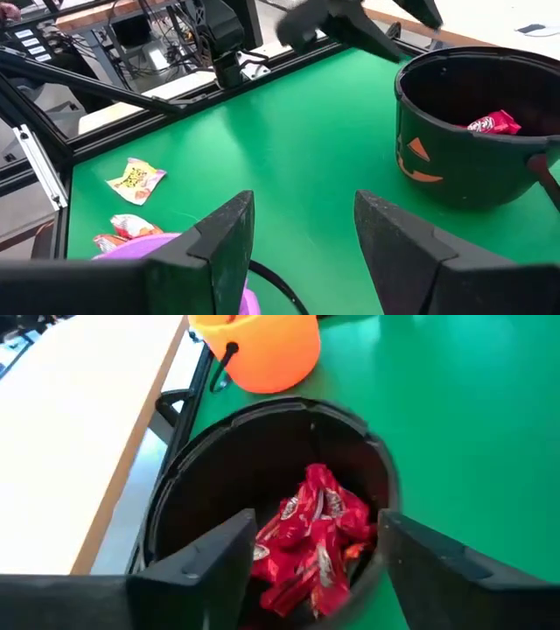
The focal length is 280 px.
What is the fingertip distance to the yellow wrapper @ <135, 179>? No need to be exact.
17 in
